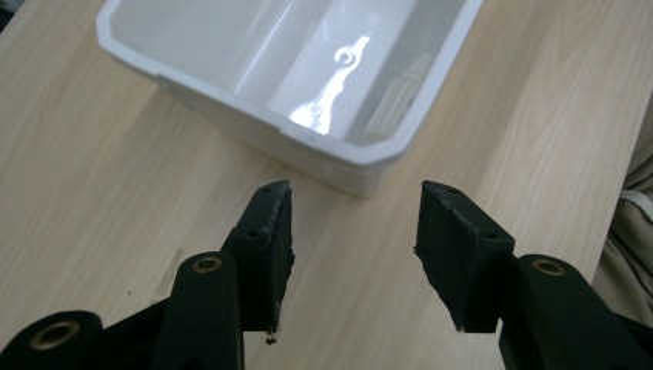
Query: Give the depth of pixel (561, 148) relative to the camera. In mm, please. No need to be exact. Spell it out.
Result: Two hundred fifty-eight millimetres
Query: closer one? pixel (54, 28) / pixel (362, 80)
Result: Pixel (362, 80)
Query: Can you estimate how far pixel (33, 170) is from pixel (162, 184)? In mm, please. No need to be exact. Spell it out.
Result: One hundred thirty-seven millimetres
Query: How much distance separates the camera from pixel (515, 94)? In mm, please. No need to be exact. Spell it out.
Result: Two hundred seventy-three millimetres
Query: Find the real distance, not the image one, between pixel (515, 94) and pixel (362, 80). In mm, please. No need to be exact. Spell it out.
Result: One hundred twenty-six millimetres
Query: Find the depth of pixel (241, 74). In mm, please. No need to be exact. Spell it out.
Result: Three hundred seven millimetres
Query: Depth to pixel (162, 184), please. In mm, please. No need to be exact. Spell it out.
Result: Two hundred ninety-two millimetres
Query: Judging from the image, how far is pixel (54, 28) from pixel (561, 148)? In mm, please. No need to be exact. Spell it out.
Result: Five hundred four millimetres
